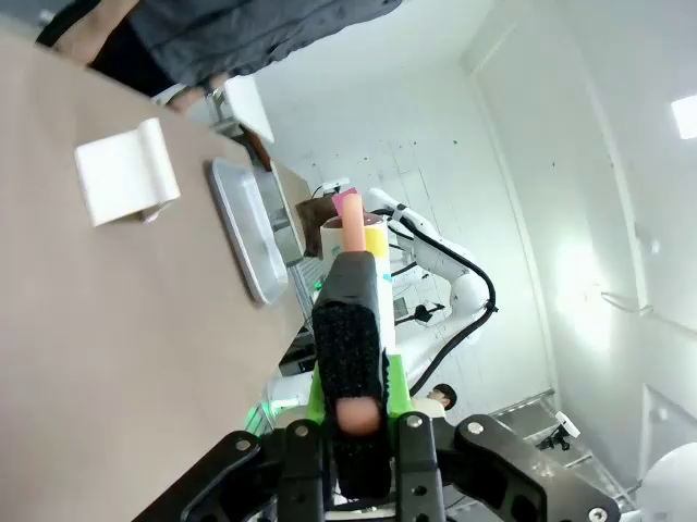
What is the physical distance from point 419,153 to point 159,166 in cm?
374.8

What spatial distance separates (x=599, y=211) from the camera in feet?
7.636

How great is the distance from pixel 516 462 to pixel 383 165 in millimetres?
4038

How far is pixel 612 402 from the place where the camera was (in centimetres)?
265.6

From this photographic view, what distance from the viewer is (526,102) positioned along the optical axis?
278.5cm

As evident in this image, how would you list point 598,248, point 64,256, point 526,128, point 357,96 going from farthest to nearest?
1. point 357,96
2. point 526,128
3. point 598,248
4. point 64,256

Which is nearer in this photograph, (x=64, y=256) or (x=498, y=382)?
(x=64, y=256)

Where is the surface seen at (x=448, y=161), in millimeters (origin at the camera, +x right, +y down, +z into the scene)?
(940, -1239, 3840)

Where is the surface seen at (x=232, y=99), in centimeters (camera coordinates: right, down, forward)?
(-44.3, -65.2, 125.5)

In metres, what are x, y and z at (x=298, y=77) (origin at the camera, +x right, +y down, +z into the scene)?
(-0.548, -1.942, 3.371)

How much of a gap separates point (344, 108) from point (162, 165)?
3.832m

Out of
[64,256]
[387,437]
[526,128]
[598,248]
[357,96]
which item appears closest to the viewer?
[387,437]

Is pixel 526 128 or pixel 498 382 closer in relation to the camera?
pixel 526 128

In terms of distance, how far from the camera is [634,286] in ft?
6.964

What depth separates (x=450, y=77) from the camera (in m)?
3.704

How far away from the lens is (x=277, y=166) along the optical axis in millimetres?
2332

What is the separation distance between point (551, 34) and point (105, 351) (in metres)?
2.902

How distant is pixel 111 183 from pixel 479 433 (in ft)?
1.534

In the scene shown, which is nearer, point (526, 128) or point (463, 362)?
point (526, 128)

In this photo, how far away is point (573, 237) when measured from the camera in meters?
2.801

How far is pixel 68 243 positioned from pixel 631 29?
2376 mm

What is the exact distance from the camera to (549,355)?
387.2 centimetres

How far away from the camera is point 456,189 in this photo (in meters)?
3.864
